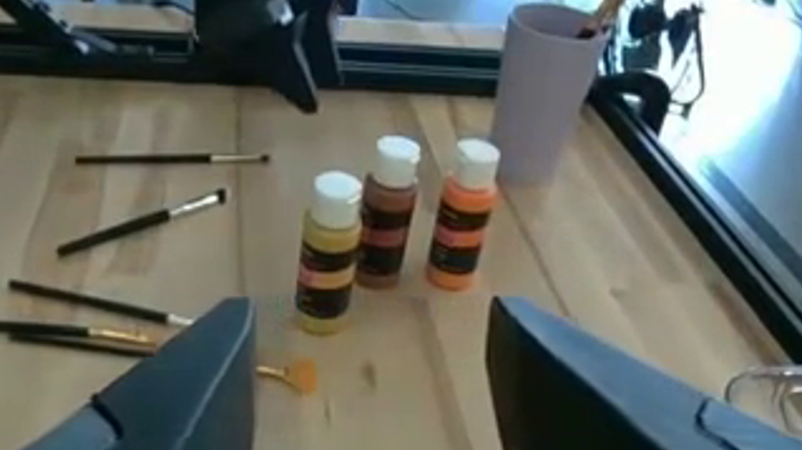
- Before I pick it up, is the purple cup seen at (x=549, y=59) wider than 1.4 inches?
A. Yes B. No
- A.
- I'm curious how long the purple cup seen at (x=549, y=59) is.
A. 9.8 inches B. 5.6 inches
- B.
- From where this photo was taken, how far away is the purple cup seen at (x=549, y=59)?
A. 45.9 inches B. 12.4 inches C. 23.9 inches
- C.
